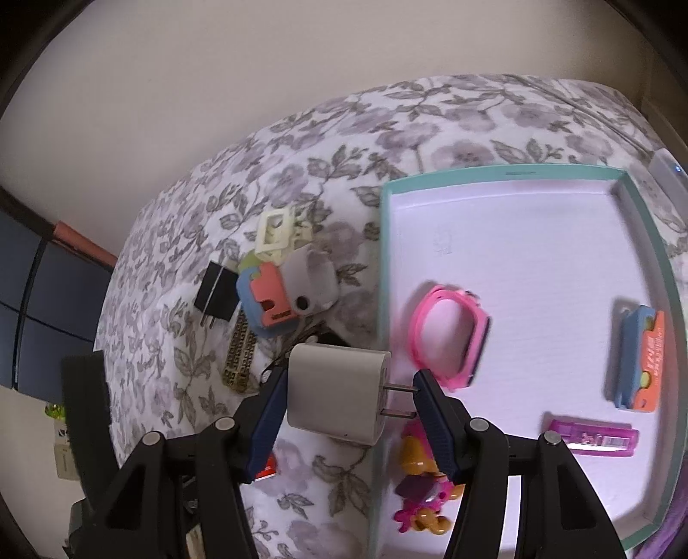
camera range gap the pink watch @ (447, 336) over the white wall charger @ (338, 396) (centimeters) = 6.3
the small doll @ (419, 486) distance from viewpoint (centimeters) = 11.2
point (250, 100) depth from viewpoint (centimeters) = 35.1
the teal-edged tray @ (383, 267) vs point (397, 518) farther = teal-edged tray @ (383, 267)
